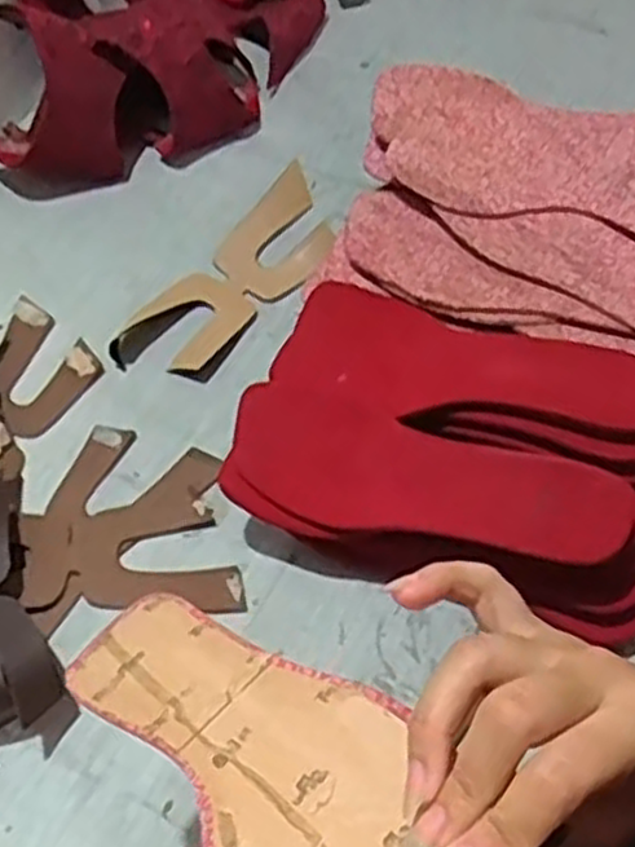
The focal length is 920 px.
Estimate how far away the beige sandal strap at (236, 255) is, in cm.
69.4
